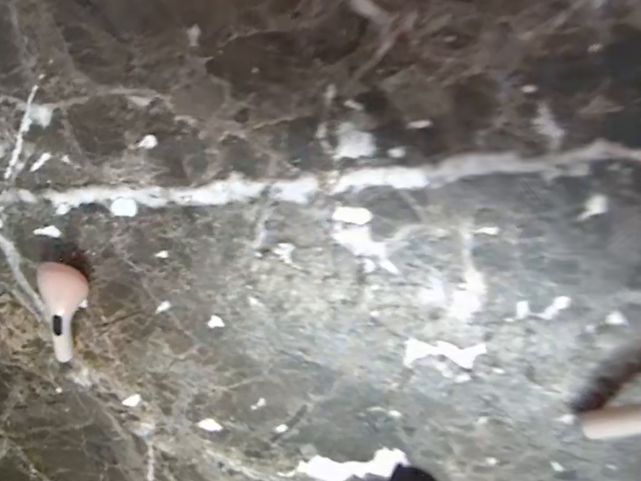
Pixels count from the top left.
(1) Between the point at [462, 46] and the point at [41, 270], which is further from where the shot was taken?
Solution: point at [41, 270]
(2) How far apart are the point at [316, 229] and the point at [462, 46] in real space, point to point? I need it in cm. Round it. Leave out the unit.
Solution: 6
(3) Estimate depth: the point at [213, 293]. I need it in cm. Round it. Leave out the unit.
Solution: 18
